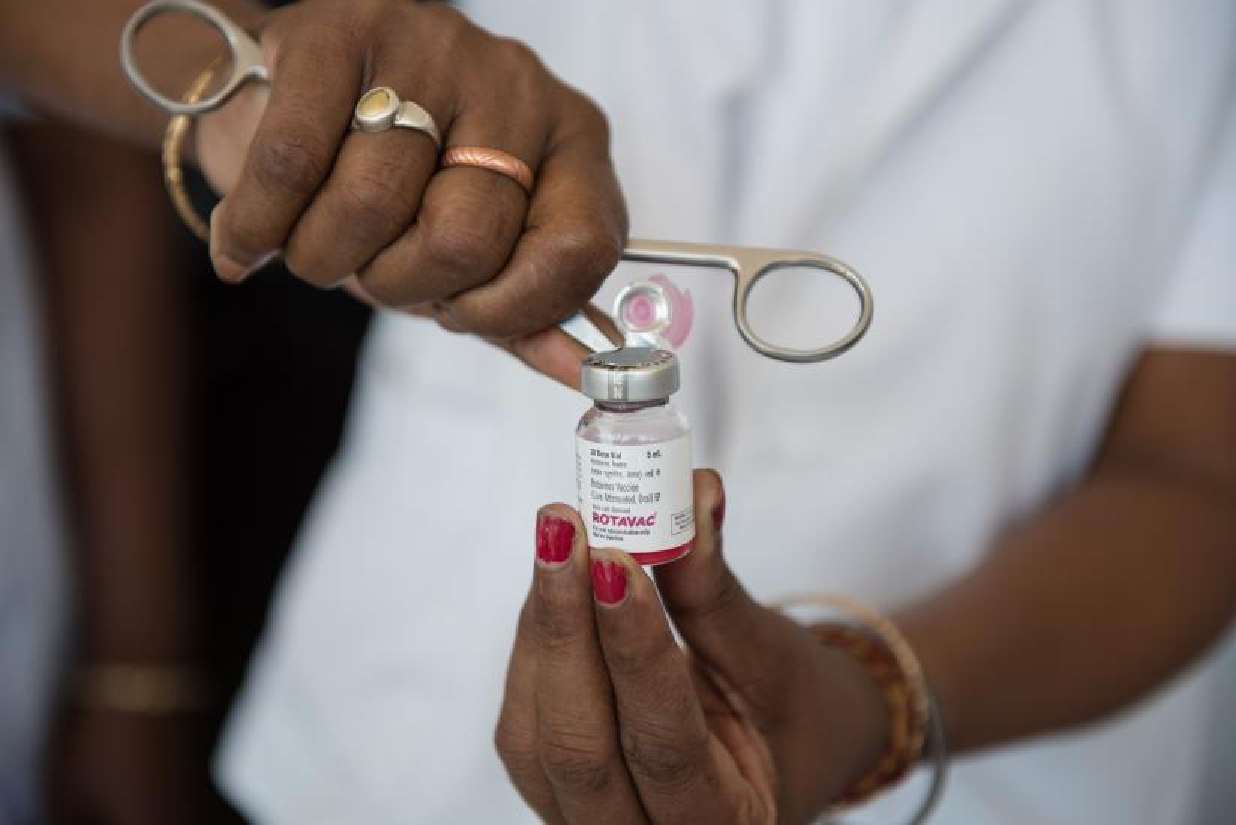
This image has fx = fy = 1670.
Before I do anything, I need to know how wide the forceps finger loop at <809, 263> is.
It measures about 0.022 meters.
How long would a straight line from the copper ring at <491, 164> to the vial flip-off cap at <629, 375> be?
Close to 0.053 meters.
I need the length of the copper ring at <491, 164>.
Somewhere around 0.018 meters.
